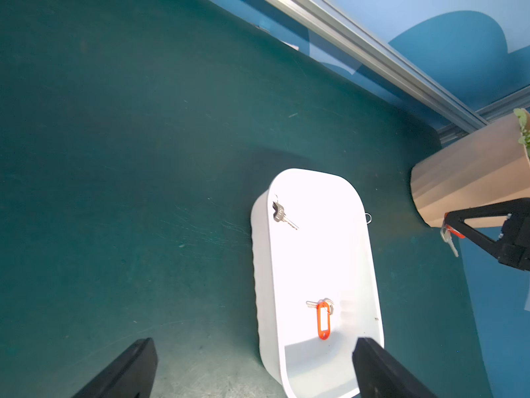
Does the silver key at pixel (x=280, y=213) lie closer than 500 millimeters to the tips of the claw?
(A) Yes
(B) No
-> (A) Yes
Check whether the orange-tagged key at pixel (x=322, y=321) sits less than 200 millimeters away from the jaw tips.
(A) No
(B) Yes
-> (A) No
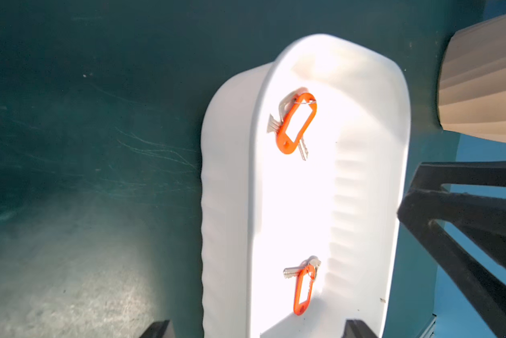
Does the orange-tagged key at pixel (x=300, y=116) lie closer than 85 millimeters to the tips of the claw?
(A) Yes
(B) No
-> (B) No
